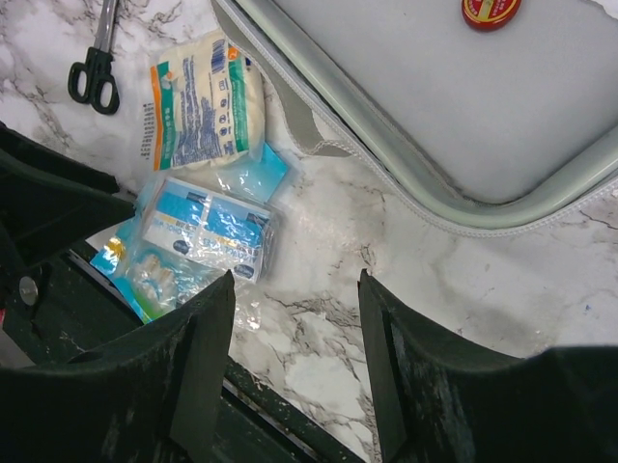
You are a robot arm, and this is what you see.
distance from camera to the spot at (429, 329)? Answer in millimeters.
90mm.
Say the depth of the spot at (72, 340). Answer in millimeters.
361mm.
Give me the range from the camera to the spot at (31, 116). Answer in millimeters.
358mm.
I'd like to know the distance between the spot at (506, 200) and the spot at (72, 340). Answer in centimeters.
38.9cm.
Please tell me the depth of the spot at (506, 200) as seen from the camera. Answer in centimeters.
18.7cm.
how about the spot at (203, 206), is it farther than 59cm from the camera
No.
